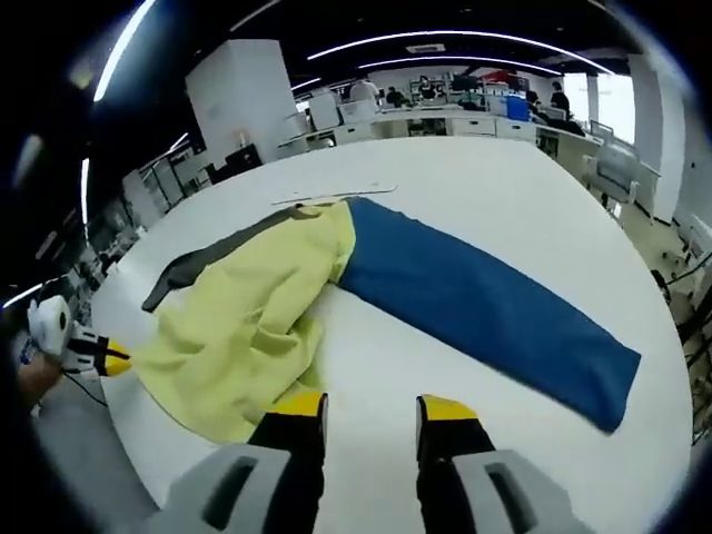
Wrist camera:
Would you say the spot at (228, 308) lies more than 40 centimetres from where the camera is?
no

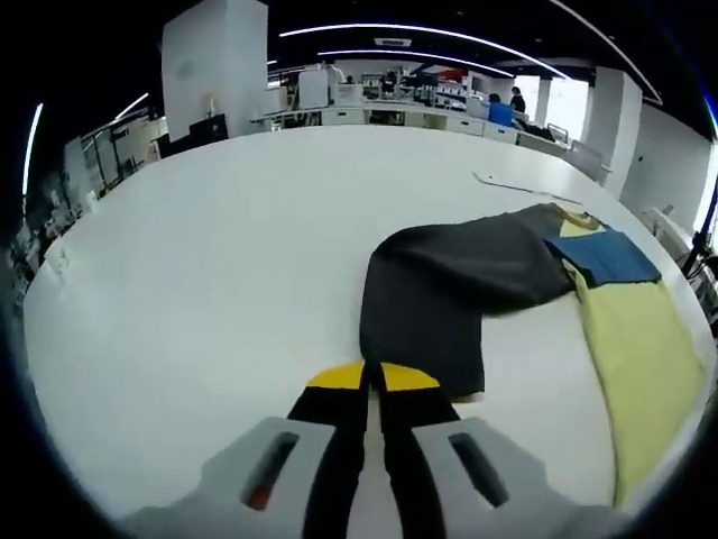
Would you say the spot at (286, 334) lies more than 10 centimetres from where the camera is?
yes

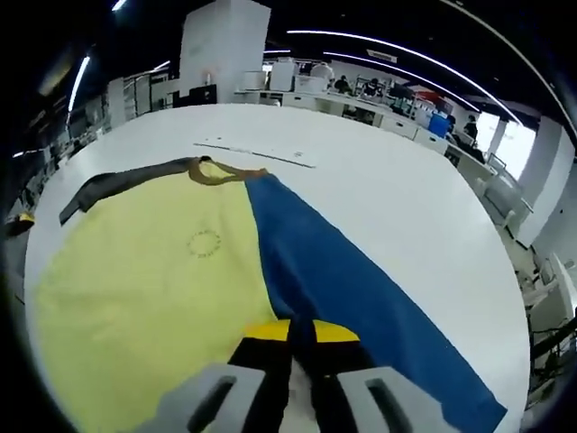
Would you say the spot at (444, 204) lies more than 50 centimetres from where the camera is?
no

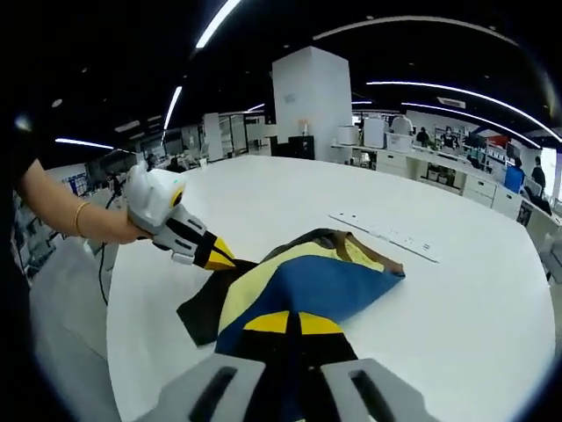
Would you say the spot at (300, 97) lies more than 170 centimetres from where the camera is?
yes

